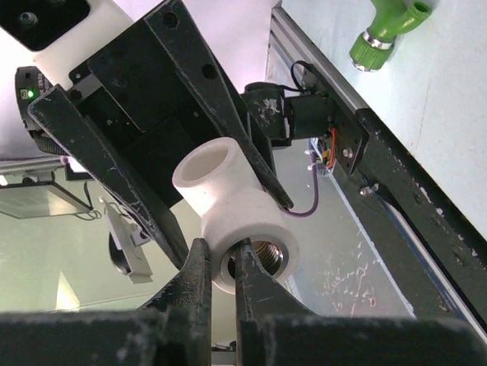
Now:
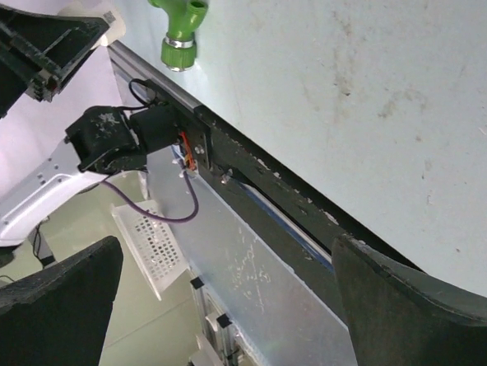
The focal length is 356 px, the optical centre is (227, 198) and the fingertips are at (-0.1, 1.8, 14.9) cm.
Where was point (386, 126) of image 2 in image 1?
out of view
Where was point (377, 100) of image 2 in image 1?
out of view
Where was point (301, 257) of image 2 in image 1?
[432, 302]
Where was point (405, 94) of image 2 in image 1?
out of view
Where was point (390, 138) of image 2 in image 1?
out of view
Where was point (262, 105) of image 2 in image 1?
[457, 136]
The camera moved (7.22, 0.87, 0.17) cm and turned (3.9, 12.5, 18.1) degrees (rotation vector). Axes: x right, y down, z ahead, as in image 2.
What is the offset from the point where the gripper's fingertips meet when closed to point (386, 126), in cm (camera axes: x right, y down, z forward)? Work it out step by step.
Same point in image 1: out of view, so can't triangulate
Estimated depth ≈ 22.9 cm
Right of the camera = (x - centre x) · depth / focal length = (386 - 227) · 22.9 / 356 = 10.2 cm
Down from the camera = (y - centre y) · depth / focal length = (126 - 198) · 22.9 / 356 = -4.6 cm
Offset = (right, down, depth) - fingertips = (10.2, -4.6, 22.9) - (-0.1, 1.8, 14.9) = (10.3, -6.4, 8.0) cm
If I closed now, would that point be between the fingertips? no
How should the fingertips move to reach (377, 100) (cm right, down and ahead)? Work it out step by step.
Same point in image 1: out of view, so can't triangulate
Estimated depth ≈ 22.6 cm
Right of the camera = (x - centre x) · depth / focal length = (377 - 227) · 22.6 / 356 = 9.5 cm
Down from the camera = (y - centre y) · depth / focal length = (100 - 198) · 22.6 / 356 = -6.2 cm
Offset = (right, down, depth) - fingertips = (9.5, -6.2, 22.6) - (-0.1, 1.8, 14.9) = (9.6, -8.0, 7.7) cm
If I closed now, would that point be between the fingertips? no
